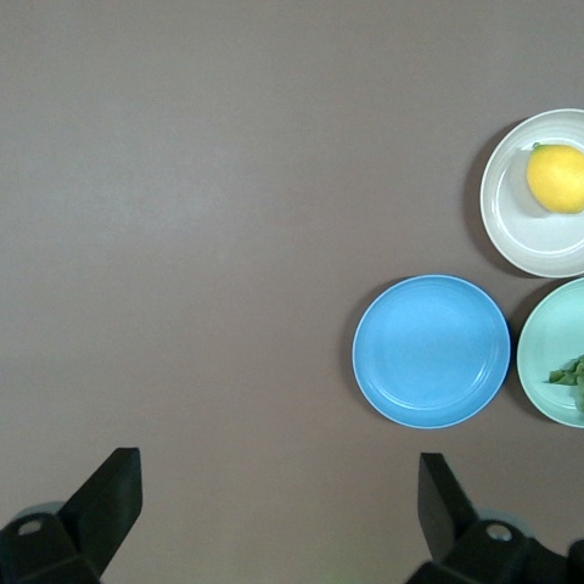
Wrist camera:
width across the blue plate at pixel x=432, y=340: 19.7 centimetres
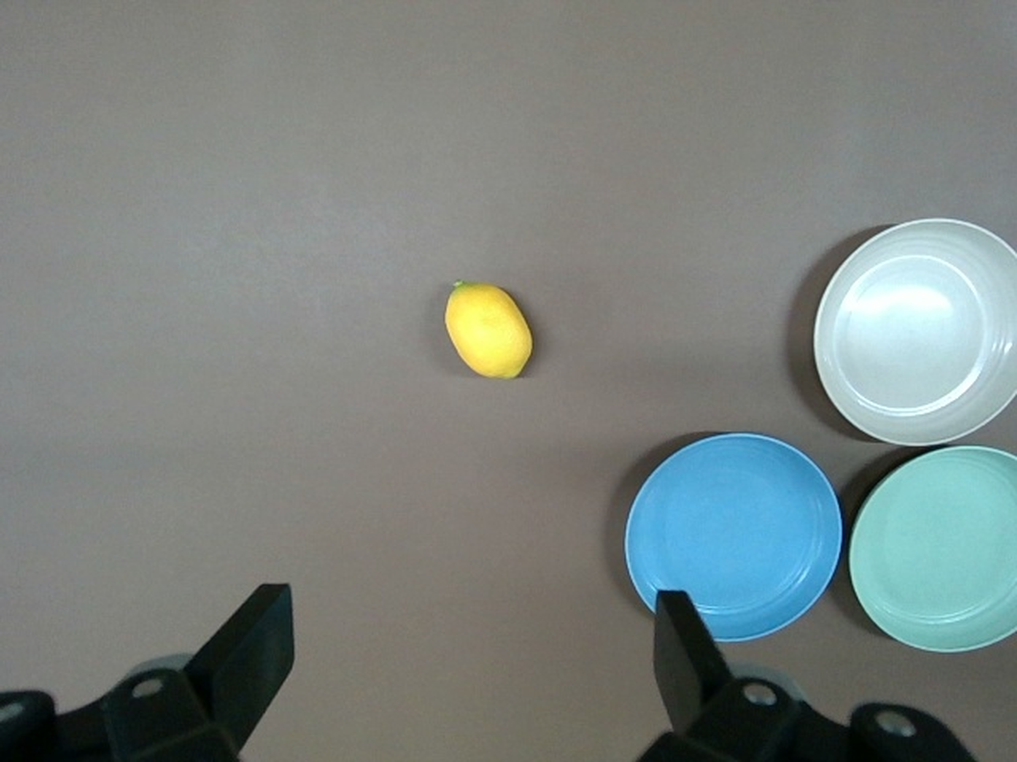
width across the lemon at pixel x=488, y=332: 6.8 centimetres
